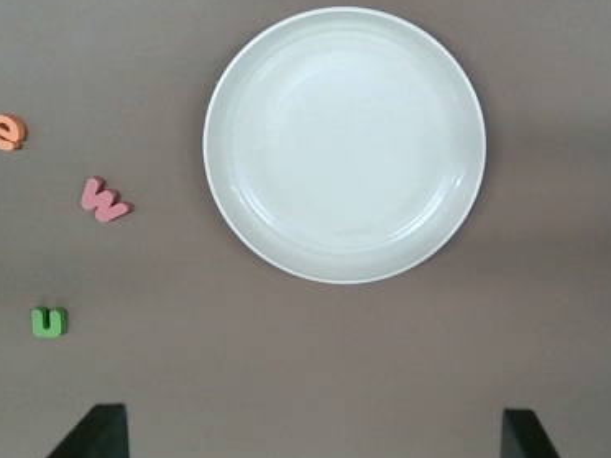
### Give me the range from the camera to the beige plate at 342,146.
approx. 46.3 cm

### What is the direct line distance between the beige plate at 342,146 and the point at 130,381?
approx. 26.6 cm

### Can you measure the point at 250,224 to the point at 598,86?
approx. 27.4 cm

### Along the viewing direction, how far away is the point at 250,224?
approx. 47.8 cm

